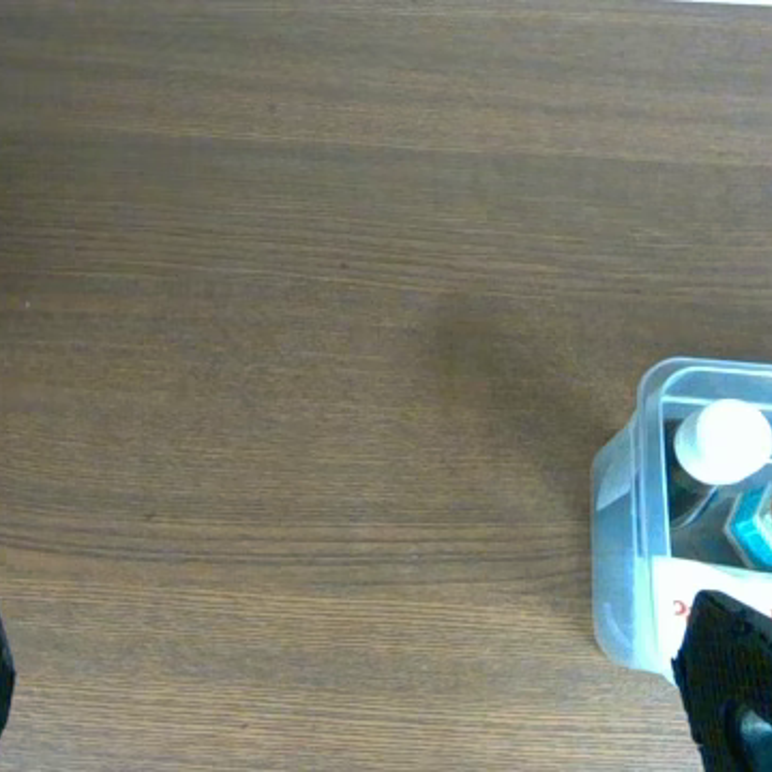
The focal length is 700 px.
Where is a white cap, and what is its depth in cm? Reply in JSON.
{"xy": [723, 440], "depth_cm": 26.5}
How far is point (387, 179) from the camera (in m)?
0.446
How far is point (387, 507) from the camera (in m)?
0.368
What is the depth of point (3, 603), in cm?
34.6
